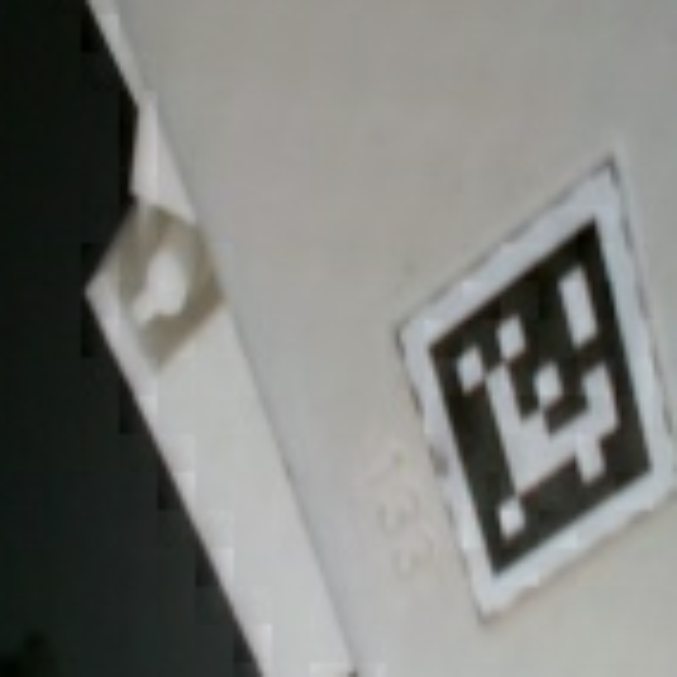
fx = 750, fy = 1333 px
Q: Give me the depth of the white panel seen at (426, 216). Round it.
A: 0.08 m
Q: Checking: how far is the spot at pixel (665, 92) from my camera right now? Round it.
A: 0.07 m
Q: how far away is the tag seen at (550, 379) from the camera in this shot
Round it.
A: 0.08 m
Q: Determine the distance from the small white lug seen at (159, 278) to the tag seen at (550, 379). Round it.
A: 0.07 m
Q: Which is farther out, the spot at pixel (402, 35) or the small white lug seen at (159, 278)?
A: the small white lug seen at (159, 278)
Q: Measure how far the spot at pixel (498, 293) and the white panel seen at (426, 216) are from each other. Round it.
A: 0.01 m
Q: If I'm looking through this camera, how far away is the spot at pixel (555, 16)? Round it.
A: 0.07 m
